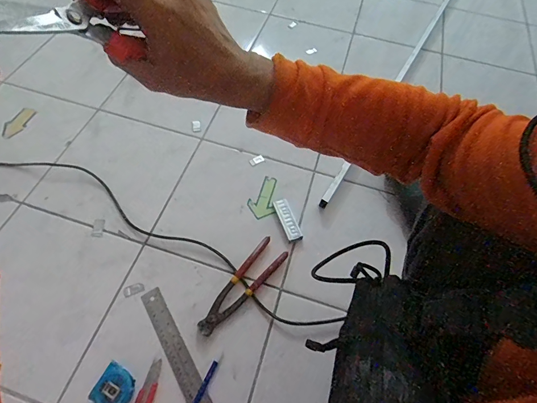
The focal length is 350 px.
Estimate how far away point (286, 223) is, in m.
0.762
